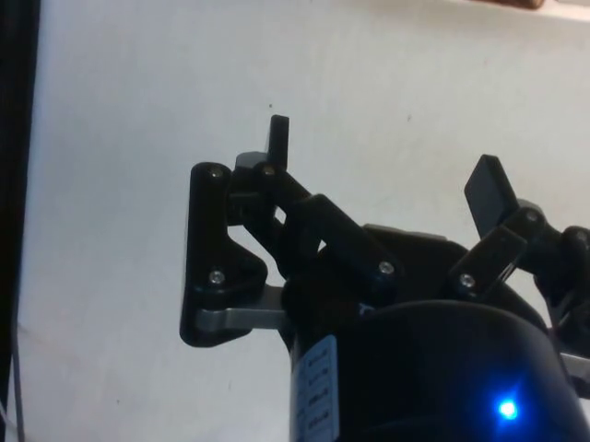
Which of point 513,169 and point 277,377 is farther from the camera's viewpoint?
point 277,377

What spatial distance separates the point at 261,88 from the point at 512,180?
0.236m

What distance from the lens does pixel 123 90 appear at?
0.450 metres

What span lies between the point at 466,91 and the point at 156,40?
0.810 feet

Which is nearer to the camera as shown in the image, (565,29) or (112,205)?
(565,29)

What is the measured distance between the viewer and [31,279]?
552 mm

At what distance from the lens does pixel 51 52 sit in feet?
1.430

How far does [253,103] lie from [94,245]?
0.208 m

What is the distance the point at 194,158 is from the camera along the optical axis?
1.586 feet

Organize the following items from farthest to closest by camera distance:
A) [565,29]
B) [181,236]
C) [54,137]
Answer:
[181,236], [54,137], [565,29]

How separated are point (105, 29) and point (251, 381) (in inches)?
15.68

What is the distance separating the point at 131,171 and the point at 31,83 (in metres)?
0.102

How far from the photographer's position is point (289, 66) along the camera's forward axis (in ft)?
1.449

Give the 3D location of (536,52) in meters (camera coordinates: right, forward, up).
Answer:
(0.186, 0.439, 0.138)

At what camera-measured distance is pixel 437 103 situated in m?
0.460

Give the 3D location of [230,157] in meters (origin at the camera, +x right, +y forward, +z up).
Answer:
(-0.058, 0.483, 0.064)

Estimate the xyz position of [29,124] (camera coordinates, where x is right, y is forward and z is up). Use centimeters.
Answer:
(-22.0, 46.6, 8.8)

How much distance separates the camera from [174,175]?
492 millimetres

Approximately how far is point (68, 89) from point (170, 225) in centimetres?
14.3

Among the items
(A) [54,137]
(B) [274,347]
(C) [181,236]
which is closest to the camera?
(A) [54,137]

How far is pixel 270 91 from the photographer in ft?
1.484

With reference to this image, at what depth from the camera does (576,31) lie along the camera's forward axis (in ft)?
1.412

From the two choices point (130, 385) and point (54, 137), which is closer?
point (54, 137)
